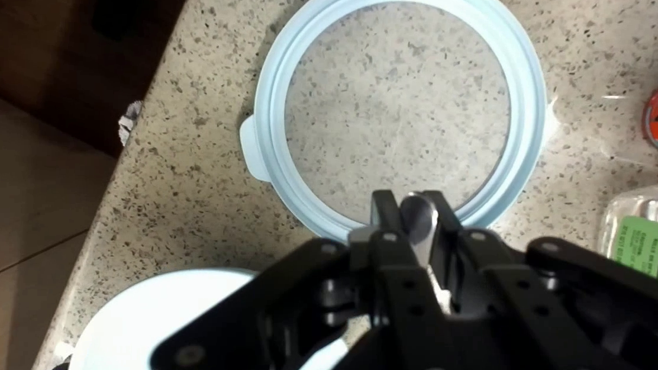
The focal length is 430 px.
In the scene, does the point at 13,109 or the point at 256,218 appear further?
the point at 13,109

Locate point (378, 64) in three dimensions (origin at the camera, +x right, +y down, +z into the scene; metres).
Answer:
(0.033, -0.081, 0.290)

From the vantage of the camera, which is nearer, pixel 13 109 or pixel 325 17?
pixel 325 17

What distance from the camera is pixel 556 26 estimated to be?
10.88 inches

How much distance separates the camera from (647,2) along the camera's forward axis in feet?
0.882

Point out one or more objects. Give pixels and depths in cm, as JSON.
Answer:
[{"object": "lid", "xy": [395, 103], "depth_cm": 29.4}, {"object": "counter", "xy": [188, 216], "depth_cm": 32.4}]

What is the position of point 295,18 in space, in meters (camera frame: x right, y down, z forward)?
(-0.021, -0.107, 0.276)

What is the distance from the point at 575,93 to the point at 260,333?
0.275 metres

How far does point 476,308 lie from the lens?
0.121 m

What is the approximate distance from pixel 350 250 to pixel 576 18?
0.805 ft

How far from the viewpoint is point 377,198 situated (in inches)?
6.33

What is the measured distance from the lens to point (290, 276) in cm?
11.0

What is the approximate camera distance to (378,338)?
9.0 cm

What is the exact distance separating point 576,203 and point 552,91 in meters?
0.079

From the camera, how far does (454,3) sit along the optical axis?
27.4cm

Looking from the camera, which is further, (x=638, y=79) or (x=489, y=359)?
(x=638, y=79)

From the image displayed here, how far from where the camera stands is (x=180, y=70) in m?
0.304

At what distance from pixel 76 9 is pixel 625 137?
1.311m
